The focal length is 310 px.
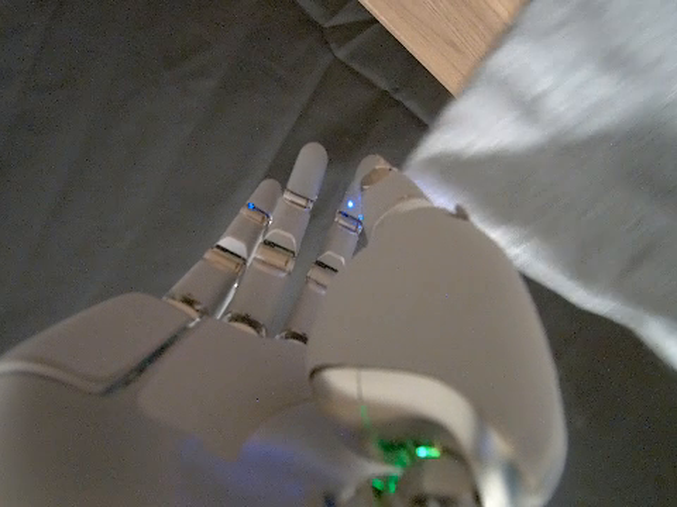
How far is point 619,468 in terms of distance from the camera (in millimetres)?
624

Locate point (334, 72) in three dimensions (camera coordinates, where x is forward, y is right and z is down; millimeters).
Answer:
(411, -6, -217)

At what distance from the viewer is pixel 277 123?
0.42 metres

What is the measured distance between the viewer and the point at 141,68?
1.274 feet

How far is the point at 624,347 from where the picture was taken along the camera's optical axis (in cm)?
56.3

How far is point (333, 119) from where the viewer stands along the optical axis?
16.62 inches

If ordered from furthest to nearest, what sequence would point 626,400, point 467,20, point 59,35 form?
point 626,400 → point 59,35 → point 467,20

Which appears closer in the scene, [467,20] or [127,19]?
[467,20]

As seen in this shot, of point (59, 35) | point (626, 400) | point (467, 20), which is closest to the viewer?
point (467, 20)

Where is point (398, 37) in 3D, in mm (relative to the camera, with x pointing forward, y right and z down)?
(402, 74, -250)

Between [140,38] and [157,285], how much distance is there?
0.30 meters

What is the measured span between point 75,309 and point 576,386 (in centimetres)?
83.4

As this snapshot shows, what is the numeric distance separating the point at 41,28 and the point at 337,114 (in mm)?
376

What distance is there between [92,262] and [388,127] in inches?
18.06

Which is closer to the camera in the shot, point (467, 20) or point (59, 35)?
point (467, 20)

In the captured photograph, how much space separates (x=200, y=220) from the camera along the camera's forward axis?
434mm

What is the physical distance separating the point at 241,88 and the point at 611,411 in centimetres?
79.8

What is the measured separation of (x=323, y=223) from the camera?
17.58 inches

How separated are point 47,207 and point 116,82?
0.623 ft

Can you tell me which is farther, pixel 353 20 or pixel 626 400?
pixel 626 400

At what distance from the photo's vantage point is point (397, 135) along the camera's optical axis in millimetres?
436

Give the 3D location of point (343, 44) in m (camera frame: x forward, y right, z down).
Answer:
(0.406, 0.005, -0.247)

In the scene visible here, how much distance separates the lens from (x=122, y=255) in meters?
0.44
